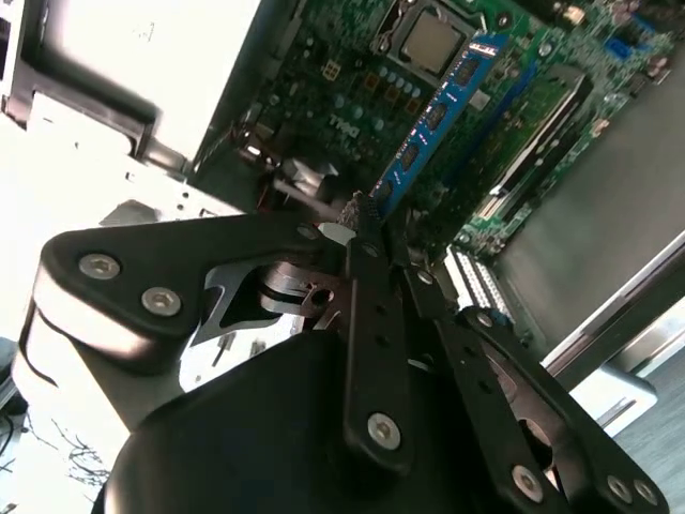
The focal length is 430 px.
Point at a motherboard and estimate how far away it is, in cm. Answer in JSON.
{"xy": [455, 107], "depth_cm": 14.6}
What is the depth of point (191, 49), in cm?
18.4
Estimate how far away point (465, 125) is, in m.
0.338
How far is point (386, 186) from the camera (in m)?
0.163
